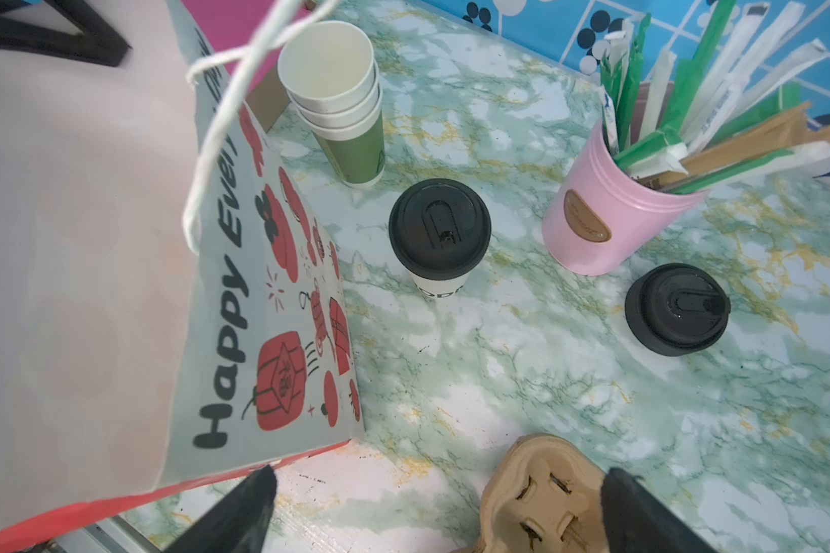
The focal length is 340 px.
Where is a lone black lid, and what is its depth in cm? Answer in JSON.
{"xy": [677, 310], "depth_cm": 34.8}
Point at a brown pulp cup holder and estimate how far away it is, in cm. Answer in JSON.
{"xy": [527, 523], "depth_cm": 28.8}
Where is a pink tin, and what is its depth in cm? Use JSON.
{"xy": [600, 220], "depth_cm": 29.8}
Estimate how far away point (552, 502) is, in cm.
29.0
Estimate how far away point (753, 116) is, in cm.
20.3
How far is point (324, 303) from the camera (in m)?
0.272
